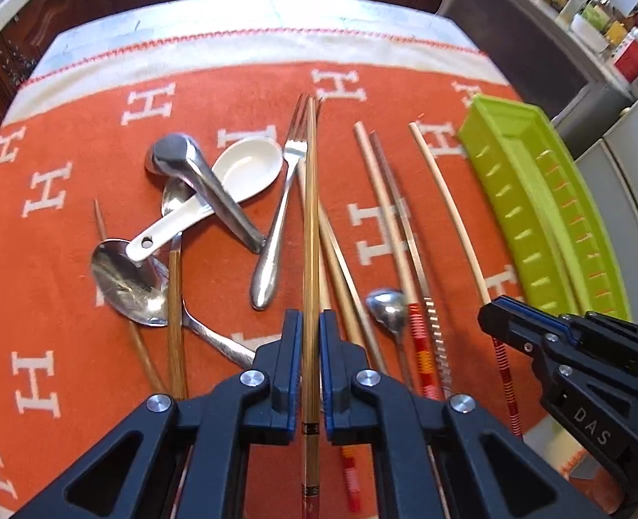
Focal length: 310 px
What's the spatial distance between the fork near (x=283, y=200) and the large steel spoon near (x=130, y=283)?
(1) 6.1 cm (2) 10.8 cm
Answer: 2
Q: distance between the white spoon near (x=240, y=170) and the steel ladle handle near (x=215, y=193)?
(1) 2.8 cm (2) 1.7 cm
Answer: 1
Report the point-to-point distance between the orange cloth near (x=71, y=240) and the small spoon near (x=387, y=308).
(1) 38.1 cm (2) 21.9 cm
Answer: 2
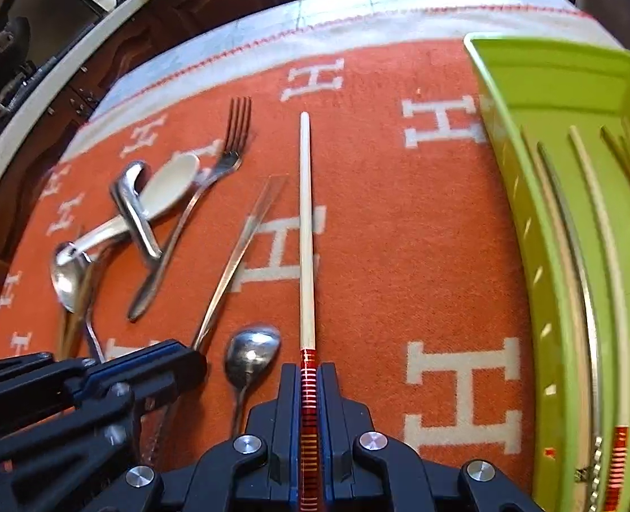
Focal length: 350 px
What's the spatial distance between the lime green tray near (x=516, y=90) and the cream chopstick near (x=305, y=220)?
(1) 14.4 cm (2) 24.0 cm
Answer: 1
Q: distance between the point at (x=341, y=160) and the point at (x=474, y=380)?
(1) 13.0 cm (2) 6.1 cm
Answer: 1
Report the point-to-point distance between the point at (x=324, y=154) and the point at (x=459, y=368).
(1) 13.4 cm (2) 27.2 cm
Answer: 1
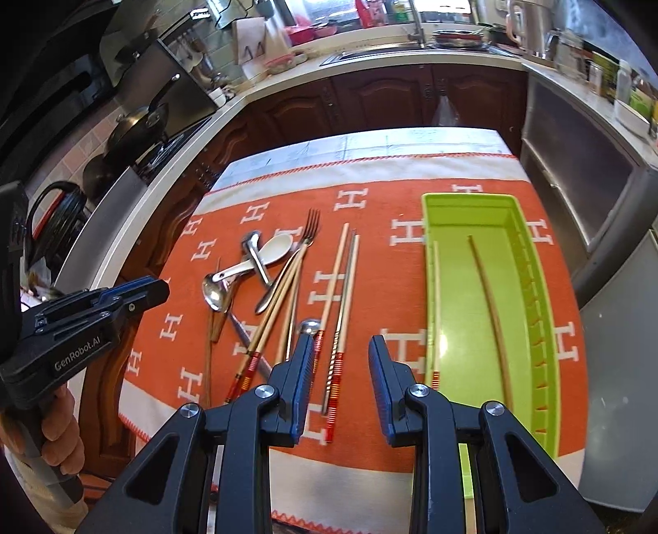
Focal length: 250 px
What's the spatial distance between the tray near (x=464, y=287) and the chopsticks near (x=341, y=296)?
(1) 24.4 cm (2) 13.5 cm
Answer: 2
Q: distance between the brown chopstick near (x=491, y=311) and the point at (x=244, y=380)?
(1) 14.1 cm (2) 7.3 cm (3) 27.4 cm (4) 53.3 cm
Answer: 3
Report the point-to-point distance between the point at (x=375, y=362) and the point at (x=233, y=201).
(1) 46.7 cm (2) 21.8 cm
Answer: 1
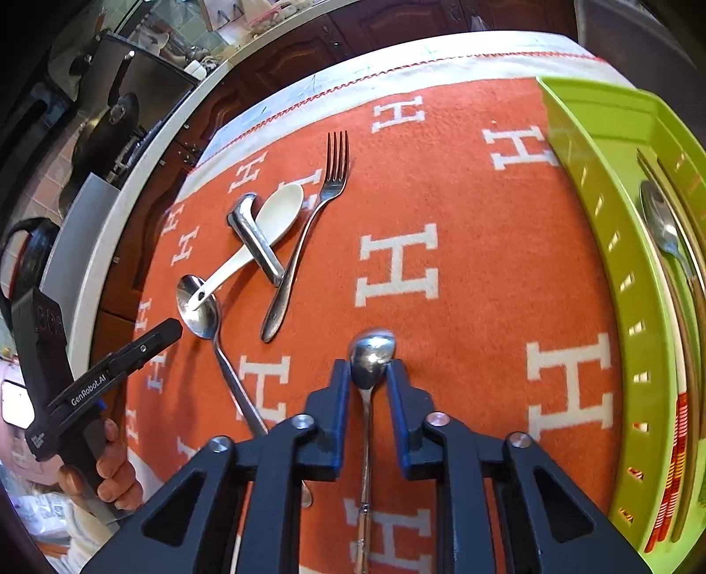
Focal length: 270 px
What's the spatial distance between the point at (x=266, y=185) and the orange cloth near (x=463, y=185)?
(1) 8.1 cm (2) 17.7 cm (3) 38.5 cm
Answer: 2
Q: distance between the point at (x=514, y=268) and the small spoon near (x=371, y=350)?
(1) 33.8 cm (2) 8.1 cm (3) 16.5 cm
Answer: 2
Report the point-to-point distance between the point at (x=538, y=114) and the point at (x=237, y=256).
(1) 25.5 cm (2) 95.6 cm (3) 49.4 cm
Answer: 1
